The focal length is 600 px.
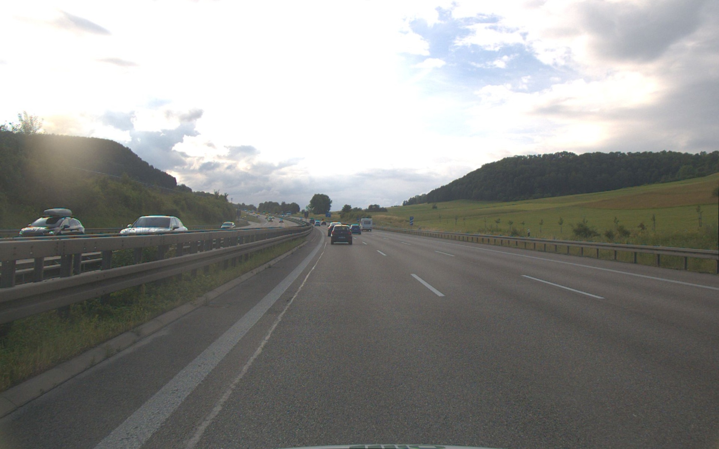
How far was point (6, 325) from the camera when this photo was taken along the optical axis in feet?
19.7

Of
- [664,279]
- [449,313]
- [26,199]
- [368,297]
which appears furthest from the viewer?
[26,199]

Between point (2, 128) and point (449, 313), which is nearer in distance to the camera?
point (449, 313)

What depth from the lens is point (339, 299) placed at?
12.5 m

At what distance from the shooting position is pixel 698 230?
110ft

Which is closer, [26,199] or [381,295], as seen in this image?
[381,295]

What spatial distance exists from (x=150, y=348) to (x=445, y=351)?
3.53 m

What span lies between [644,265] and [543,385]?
20.2 metres

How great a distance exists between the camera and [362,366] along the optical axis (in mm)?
6487

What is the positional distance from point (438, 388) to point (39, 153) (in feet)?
214

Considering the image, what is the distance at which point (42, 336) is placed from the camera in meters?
6.65

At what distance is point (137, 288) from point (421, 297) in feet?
19.0

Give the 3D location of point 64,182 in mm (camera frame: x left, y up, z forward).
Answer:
(31127, 3742, 62489)

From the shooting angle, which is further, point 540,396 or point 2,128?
point 2,128

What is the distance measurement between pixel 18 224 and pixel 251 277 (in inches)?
1573

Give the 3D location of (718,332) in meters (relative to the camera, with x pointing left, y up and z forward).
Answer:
(-5.11, -1.55, 8.76)

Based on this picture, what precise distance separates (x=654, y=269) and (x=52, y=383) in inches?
806

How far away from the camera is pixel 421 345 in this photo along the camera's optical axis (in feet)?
25.3

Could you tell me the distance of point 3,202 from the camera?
4878cm

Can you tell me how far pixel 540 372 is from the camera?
628cm

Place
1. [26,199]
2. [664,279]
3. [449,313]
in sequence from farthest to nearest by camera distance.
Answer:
[26,199] → [664,279] → [449,313]

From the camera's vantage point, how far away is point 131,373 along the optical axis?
6.10m

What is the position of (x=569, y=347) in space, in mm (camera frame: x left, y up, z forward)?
(-2581, -1524, 7657)
